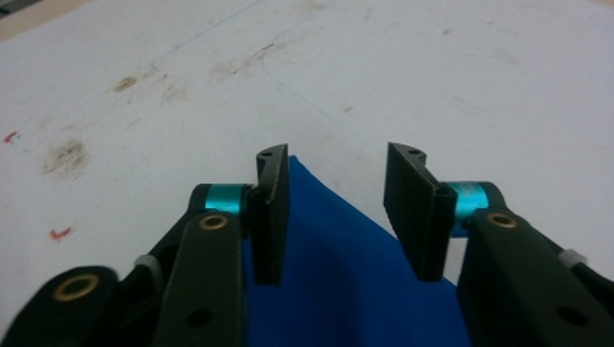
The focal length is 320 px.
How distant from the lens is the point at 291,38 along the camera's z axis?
23.5cm

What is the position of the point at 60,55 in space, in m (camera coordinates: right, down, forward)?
(-0.201, -0.096, 0.255)

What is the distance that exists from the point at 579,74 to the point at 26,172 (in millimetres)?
340

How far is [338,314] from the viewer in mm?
128

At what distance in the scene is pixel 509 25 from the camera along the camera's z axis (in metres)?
0.219

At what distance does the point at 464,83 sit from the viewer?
19.4 centimetres

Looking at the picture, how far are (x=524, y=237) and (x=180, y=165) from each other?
166mm

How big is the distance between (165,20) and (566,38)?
301 millimetres

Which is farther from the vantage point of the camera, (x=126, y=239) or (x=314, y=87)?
(x=314, y=87)

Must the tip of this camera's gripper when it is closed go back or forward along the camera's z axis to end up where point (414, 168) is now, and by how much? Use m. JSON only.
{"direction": "back", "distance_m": 0.021}

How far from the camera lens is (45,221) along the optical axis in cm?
17.0

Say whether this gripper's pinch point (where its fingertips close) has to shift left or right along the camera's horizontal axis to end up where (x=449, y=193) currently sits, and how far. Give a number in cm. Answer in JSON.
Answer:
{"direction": "right", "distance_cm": 2.7}

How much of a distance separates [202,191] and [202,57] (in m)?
0.182

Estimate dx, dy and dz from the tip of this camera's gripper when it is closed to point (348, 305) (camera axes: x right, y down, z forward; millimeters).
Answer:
(8, 48, 17)

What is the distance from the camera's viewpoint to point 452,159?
0.542 ft

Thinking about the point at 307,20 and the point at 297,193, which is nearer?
the point at 297,193

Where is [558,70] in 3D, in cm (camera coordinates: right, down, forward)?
(15.5, -6.3, 19.2)

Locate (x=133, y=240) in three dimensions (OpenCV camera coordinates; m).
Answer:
(-0.087, 0.034, 0.159)

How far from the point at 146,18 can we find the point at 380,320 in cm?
29.7

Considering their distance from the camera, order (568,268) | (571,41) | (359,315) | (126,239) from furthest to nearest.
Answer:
(571,41)
(126,239)
(359,315)
(568,268)

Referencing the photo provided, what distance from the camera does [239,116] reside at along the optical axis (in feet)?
0.648

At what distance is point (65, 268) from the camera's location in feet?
0.506

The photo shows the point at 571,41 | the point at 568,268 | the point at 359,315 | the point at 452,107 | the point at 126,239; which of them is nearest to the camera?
the point at 568,268

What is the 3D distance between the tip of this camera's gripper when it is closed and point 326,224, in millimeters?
41

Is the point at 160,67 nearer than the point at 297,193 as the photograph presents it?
No

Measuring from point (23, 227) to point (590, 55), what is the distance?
347 mm

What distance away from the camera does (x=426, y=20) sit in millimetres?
231
